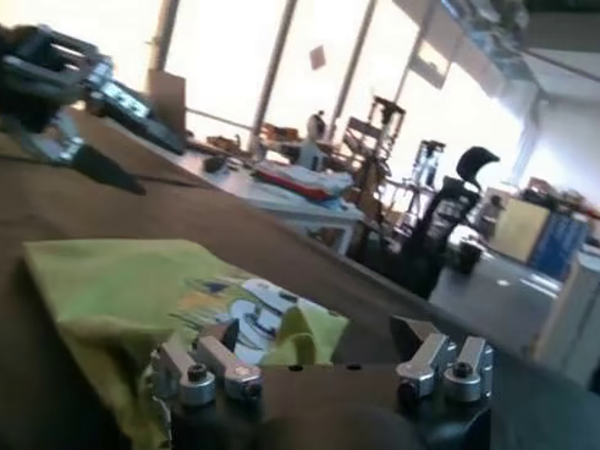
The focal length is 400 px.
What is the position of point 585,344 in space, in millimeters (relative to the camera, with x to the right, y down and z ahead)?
(717, 299, 1001)

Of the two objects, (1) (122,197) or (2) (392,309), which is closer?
(2) (392,309)

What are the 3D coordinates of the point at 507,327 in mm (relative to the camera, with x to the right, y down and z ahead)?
(1736, 853, 3345)

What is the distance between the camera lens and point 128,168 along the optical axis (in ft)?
2.961

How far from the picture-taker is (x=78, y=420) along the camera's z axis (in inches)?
8.71

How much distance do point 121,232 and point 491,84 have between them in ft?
25.792

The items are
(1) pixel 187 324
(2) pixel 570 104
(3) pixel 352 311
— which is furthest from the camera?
(2) pixel 570 104

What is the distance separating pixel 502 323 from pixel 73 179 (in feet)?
11.750

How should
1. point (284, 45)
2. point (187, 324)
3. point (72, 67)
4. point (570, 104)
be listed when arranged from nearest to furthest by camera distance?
point (72, 67) < point (187, 324) < point (284, 45) < point (570, 104)

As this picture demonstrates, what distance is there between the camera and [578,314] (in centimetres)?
101.0

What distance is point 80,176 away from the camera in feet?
2.317

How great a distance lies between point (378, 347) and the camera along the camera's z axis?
42.5 centimetres

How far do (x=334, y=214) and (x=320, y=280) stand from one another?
2.358ft

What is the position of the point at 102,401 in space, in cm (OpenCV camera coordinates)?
(-12.0, 10.7, 23.8)

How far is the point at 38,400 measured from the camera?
226mm

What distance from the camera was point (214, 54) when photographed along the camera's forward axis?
13.906 ft

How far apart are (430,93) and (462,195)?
591.4 centimetres

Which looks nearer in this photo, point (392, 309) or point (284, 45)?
point (392, 309)

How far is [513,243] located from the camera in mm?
6621

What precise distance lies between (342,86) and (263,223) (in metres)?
5.219

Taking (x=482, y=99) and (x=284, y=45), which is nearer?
(x=284, y=45)

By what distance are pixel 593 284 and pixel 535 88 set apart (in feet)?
22.961

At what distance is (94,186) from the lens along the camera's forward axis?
0.676m
